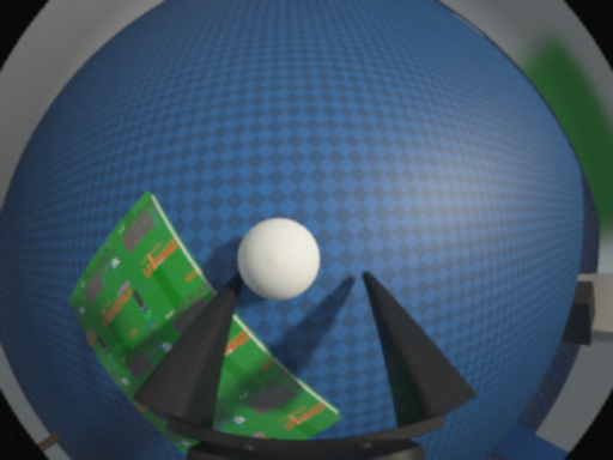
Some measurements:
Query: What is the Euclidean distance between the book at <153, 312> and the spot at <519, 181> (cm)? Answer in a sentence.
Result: They're about 40.7cm apart.
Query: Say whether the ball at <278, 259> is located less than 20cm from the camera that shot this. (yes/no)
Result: yes
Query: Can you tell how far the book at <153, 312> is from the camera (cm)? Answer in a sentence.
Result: I'd estimate 12.1cm.
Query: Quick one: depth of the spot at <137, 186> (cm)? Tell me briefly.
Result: Around 14.2cm.
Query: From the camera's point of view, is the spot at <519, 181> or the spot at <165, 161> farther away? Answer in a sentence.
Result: I'd go with the spot at <519, 181>.
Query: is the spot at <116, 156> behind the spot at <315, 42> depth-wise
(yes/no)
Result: no
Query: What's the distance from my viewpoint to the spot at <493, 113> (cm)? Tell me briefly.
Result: About 18.6cm.
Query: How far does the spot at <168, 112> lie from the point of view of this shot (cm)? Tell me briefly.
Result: About 15.3cm from the camera.
